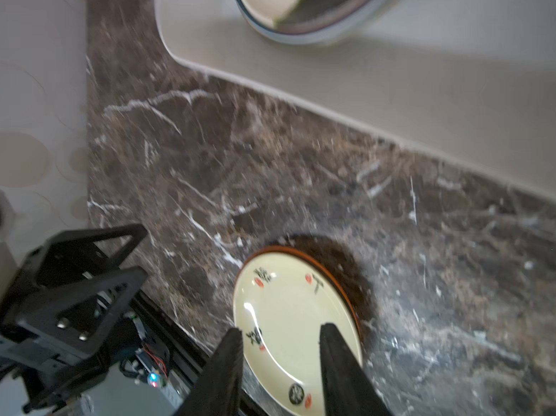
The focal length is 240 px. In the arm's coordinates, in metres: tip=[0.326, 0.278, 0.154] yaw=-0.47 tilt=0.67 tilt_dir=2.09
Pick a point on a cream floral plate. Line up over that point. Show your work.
Cream floral plate: at (287, 298)
Spot straight below the gripper: (367, 246)
Gap right in the image ≈ -0.076 m
Gap up in the image ≈ -0.062 m
Image right, in the arm's axes = (cos(yaw), sin(yaw)) = (cos(-0.47), sin(-0.47)) = (0.892, -0.453)
Image up, in the arm's axes = (-sin(yaw), cos(yaw)) = (0.453, 0.892)
Move = gap right · image right + gap up · image up = -0.076 · (0.892, -0.453) + (-0.062) · (0.453, 0.892) = (-0.096, -0.021) m
Target = tip + move = (0.326, 0.278) + (-0.096, -0.021) = (0.230, 0.257) m
Distance to move = √((-0.096)² + (-0.021)²) = 0.098 m
Lined up already (within 0.02 m)? 0.098 ≥ 0.02, so no
